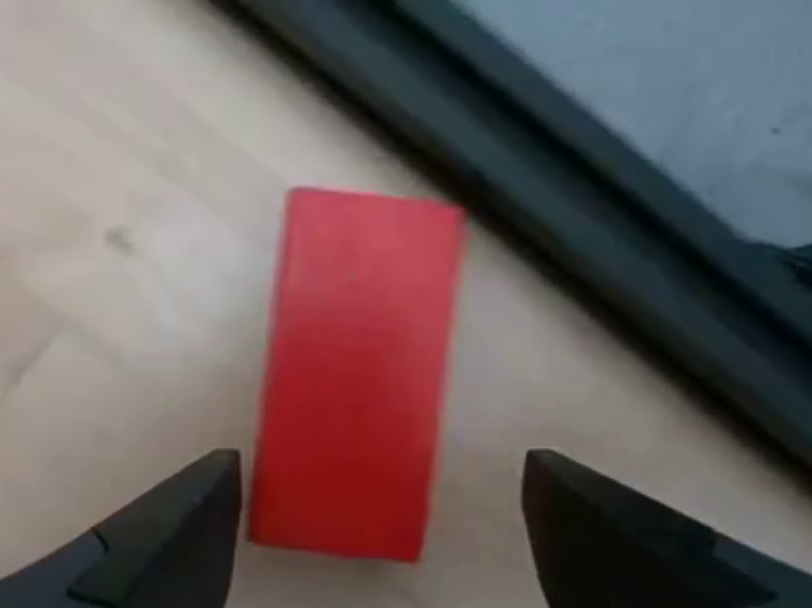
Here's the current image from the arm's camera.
Would lifting the black rail located at (x=615, y=260) straight up in the picture leave it on the right side of the image?
yes
To give the red block located at (x=356, y=369) more sideways clearance from the black rail located at (x=615, y=260), which way should the red block located at (x=356, y=369) be slid in the image, right or left?
left
Suppose the image is mirrored top-to-bottom; is the black rail located at (x=615, y=260) then positioned lower in it than the red block located at (x=356, y=369)?
yes
